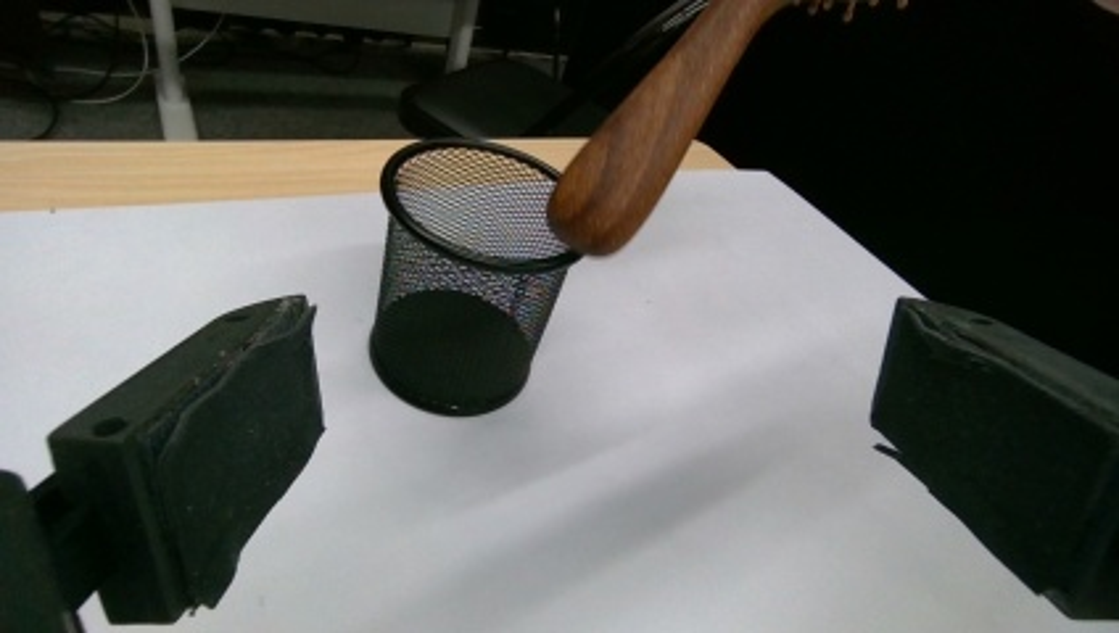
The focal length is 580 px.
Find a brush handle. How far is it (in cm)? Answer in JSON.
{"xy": [618, 172], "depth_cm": 17.2}
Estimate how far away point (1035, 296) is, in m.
0.684
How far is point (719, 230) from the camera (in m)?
0.486
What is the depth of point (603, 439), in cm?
29.1
